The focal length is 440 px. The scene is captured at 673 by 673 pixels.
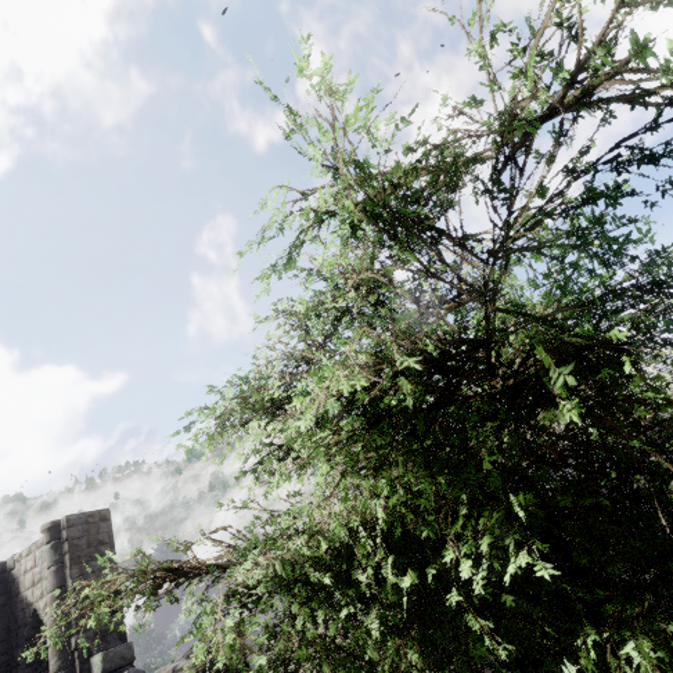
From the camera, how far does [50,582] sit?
12133 mm

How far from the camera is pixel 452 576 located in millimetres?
3085

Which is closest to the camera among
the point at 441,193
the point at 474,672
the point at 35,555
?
the point at 441,193

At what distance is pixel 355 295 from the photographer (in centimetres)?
431

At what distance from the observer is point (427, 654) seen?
325 cm

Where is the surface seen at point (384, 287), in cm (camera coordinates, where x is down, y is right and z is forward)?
(-27, 25, 231)

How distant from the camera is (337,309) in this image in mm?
5282

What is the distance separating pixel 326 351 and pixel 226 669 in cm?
805

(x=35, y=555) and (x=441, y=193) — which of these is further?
(x=35, y=555)

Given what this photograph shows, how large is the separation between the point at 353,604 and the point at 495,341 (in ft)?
8.04

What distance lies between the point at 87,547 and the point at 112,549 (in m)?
0.72

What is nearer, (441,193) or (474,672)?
(441,193)

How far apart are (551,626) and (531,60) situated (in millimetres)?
4607

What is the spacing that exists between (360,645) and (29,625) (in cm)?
1531

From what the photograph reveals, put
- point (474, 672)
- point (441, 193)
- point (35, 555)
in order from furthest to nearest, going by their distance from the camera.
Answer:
point (35, 555)
point (474, 672)
point (441, 193)

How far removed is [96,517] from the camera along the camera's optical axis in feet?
43.6

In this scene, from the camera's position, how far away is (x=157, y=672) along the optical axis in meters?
9.35

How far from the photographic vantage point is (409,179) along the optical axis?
2.10m

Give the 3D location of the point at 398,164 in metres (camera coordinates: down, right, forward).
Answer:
(-0.79, 0.28, 1.98)

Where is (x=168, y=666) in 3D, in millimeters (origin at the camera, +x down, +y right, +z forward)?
(6785, -3463, 9322)

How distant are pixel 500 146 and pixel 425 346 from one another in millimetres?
1130

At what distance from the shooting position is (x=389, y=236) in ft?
7.05
